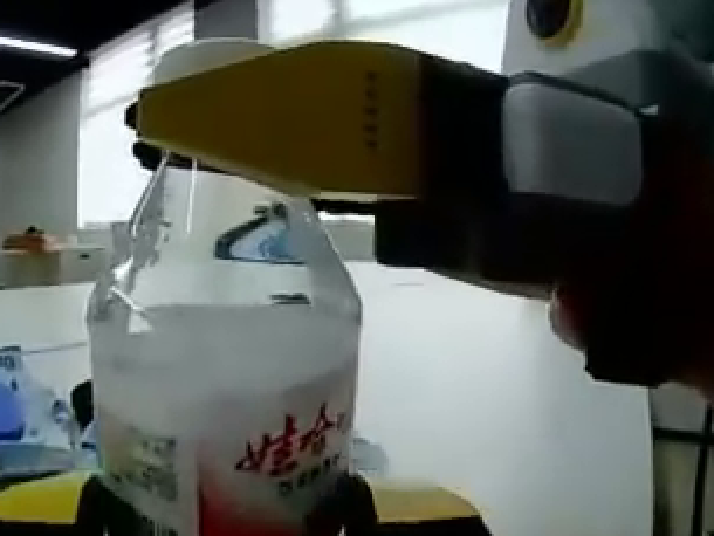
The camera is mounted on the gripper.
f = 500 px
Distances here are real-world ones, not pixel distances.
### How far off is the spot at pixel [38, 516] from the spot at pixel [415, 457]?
24.4 cm

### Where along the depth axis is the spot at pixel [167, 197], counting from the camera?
9.0 cm

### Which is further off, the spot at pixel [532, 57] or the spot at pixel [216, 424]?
the spot at pixel [532, 57]

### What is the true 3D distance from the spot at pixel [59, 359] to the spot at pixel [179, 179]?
45.3 cm

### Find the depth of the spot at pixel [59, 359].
43.9 cm

